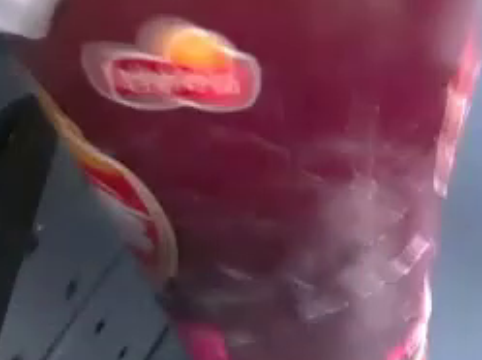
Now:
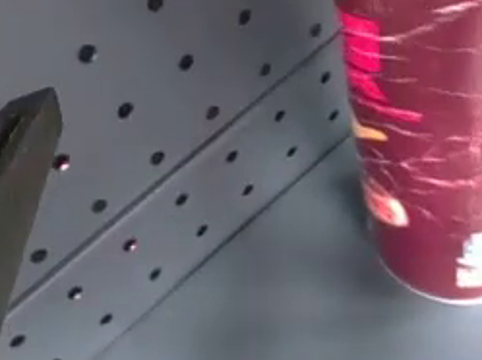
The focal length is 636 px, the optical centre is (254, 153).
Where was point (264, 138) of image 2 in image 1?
[88, 353]
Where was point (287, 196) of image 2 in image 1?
out of view
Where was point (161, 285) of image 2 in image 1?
out of view
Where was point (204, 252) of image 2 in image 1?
out of view
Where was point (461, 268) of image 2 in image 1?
out of view
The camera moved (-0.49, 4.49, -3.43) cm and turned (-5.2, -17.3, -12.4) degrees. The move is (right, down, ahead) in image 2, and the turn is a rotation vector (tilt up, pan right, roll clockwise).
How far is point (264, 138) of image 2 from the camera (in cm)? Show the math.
Match in image 1: (88, 353)
Lens distortion: small
Corrected for the turn = (88, 353) rotated by (5.2, 17.3, 12.4) degrees = (253, 267)
Disparity in y = 267 - 138 = 129 px
Pixels from centre = 267 - 153 = 114 px
Depth = (focal length * move down - pixels from centre * move ahead) / disparity = (636 * 4.49 - 114 * (-3.43)) / 129 = (2855.64 - (-391.02)) / 129 = 3246.66 / 129 = 25.2 cm
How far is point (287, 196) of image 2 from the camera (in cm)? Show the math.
Match in image 1: out of view, so can't triangulate
Depth by eye ≈ 26.9 cm
